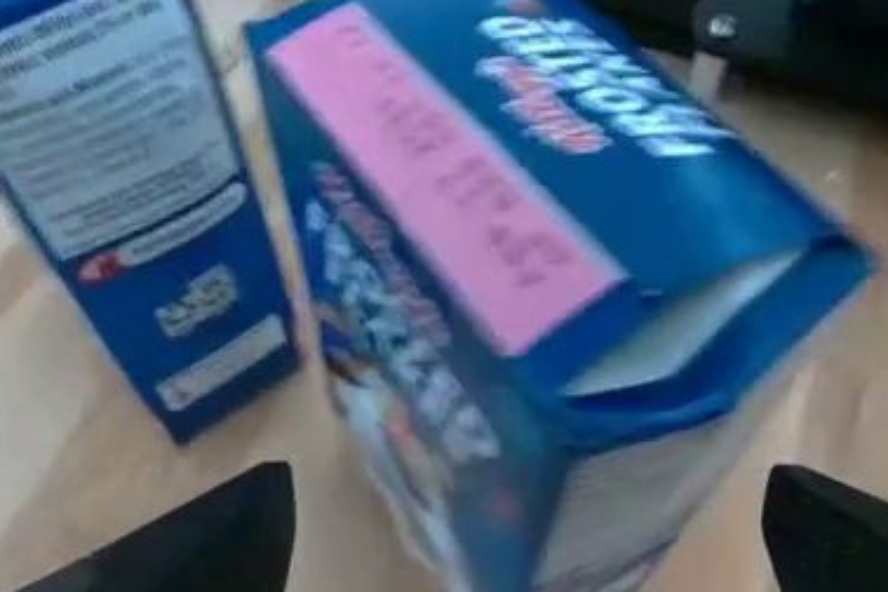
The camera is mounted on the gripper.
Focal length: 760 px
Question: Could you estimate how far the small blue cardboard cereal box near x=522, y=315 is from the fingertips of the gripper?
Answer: 0.043 m

